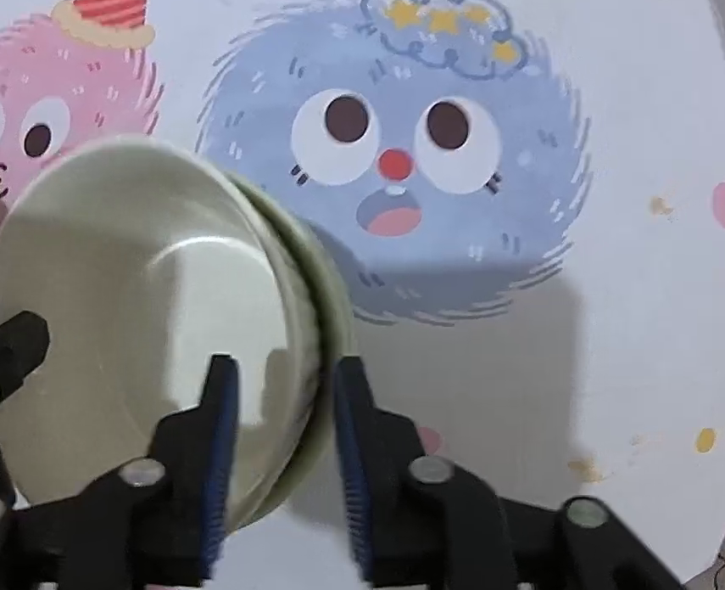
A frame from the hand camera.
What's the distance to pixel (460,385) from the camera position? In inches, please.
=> Approximately 8.7 in.
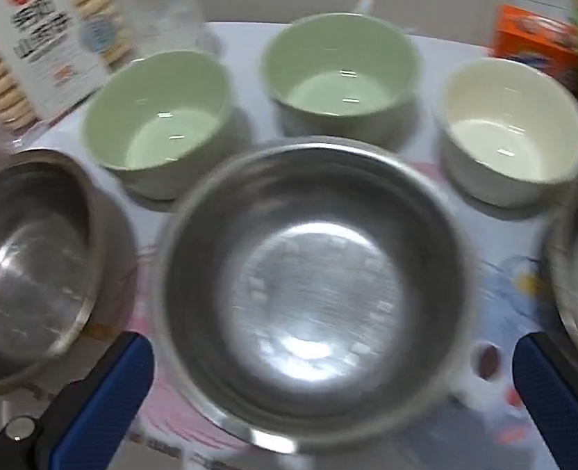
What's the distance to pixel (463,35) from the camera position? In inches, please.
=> Approximately 37.2 in.
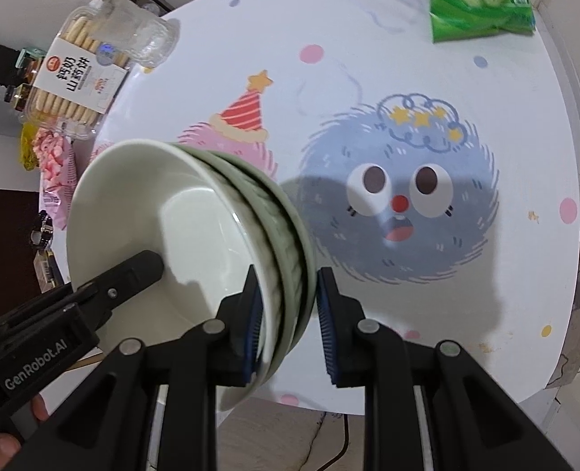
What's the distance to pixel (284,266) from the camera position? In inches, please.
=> Approximately 3.6 in.
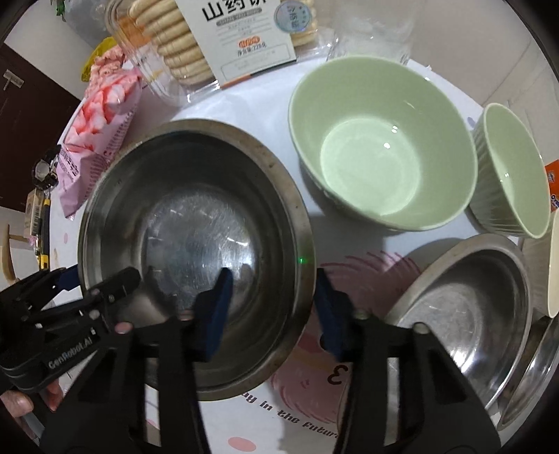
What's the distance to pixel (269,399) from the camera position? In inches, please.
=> Approximately 5.3 in.
